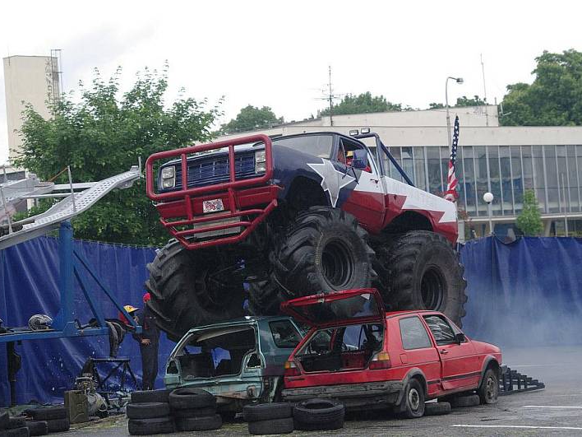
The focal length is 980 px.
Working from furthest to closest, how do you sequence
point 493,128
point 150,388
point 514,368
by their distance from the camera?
point 493,128, point 514,368, point 150,388

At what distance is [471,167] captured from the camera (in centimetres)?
6090

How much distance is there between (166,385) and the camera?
13164 millimetres

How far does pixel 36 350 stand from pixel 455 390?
735cm

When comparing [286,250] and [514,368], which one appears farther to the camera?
[514,368]

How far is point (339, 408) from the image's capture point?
11.4 metres

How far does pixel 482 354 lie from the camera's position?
13793 millimetres

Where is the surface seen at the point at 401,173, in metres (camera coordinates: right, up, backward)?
(1.74, 0.71, -15.49)

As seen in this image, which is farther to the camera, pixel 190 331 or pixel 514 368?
pixel 514 368

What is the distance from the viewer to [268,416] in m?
11.2

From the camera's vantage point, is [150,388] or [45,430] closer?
[45,430]

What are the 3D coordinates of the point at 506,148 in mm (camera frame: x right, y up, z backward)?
(13508, 4374, -61701)

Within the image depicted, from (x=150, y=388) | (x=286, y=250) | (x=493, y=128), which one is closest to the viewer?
(x=286, y=250)

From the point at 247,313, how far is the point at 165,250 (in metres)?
1.73

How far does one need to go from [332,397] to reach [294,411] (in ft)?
2.43

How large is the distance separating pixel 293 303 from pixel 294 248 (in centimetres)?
66

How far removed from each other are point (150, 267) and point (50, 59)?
189 feet

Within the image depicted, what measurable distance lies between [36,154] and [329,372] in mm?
17150

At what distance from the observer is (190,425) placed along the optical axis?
1204cm

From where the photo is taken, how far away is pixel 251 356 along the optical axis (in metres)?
12.6

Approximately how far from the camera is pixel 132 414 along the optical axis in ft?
39.8

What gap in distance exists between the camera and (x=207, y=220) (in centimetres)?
1218

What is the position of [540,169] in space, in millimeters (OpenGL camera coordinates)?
(15840, 3132, -62600)
